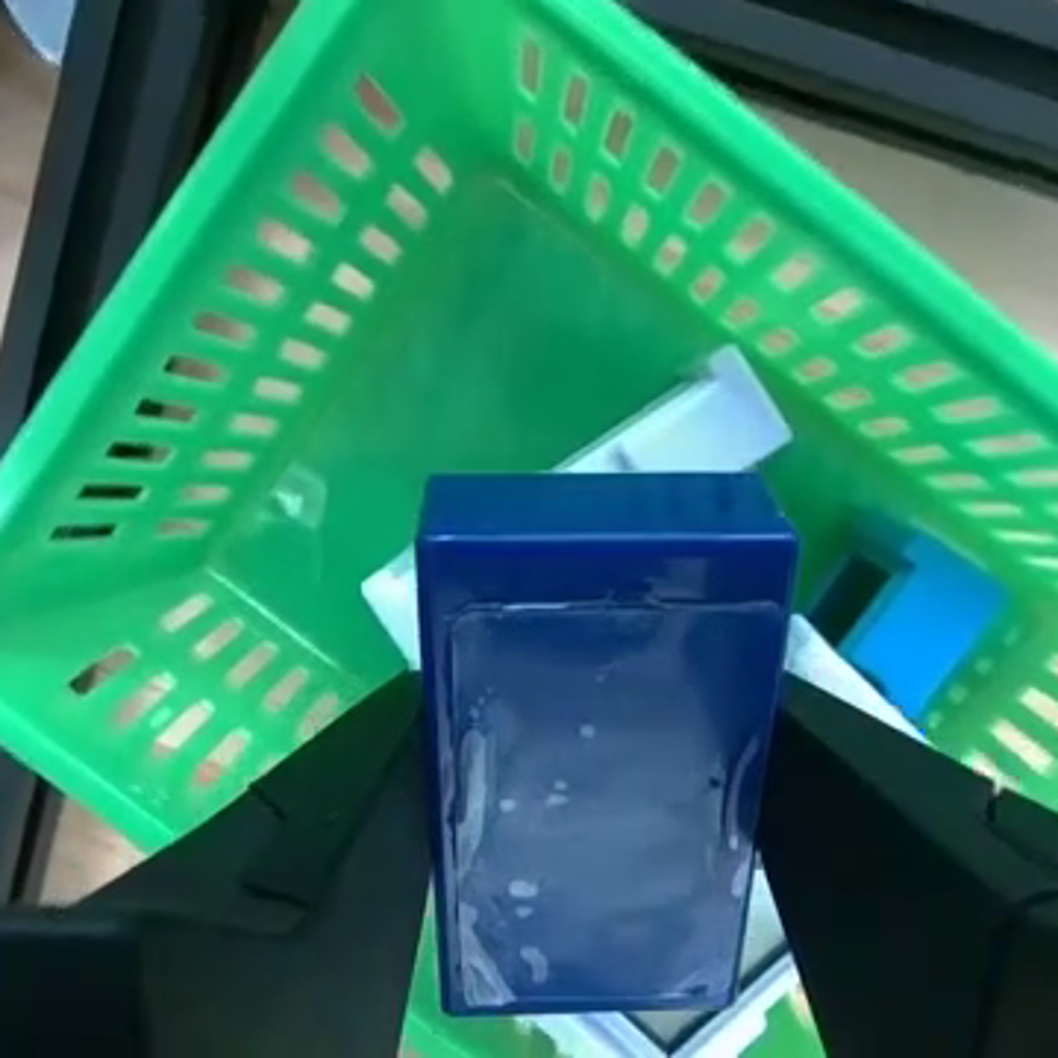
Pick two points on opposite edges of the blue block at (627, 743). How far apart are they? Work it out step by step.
True span ≈ 3.0 cm
Endpoints: (433, 743), (765, 743)
Span in the image = 765 − 433 = 332 px
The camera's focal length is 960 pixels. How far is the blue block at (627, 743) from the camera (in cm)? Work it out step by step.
Depth = focal length × true span ÷ span in the image = 960 × 3.0 ÷ 332 = 8.7 cm
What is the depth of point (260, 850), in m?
0.064
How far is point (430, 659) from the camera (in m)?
0.084
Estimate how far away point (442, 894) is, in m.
0.093
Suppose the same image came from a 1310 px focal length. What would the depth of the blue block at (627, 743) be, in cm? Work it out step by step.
Depth = focal length × true span ÷ span in the image = 1310 × 3.0 ÷ 332 = 11.8 cm
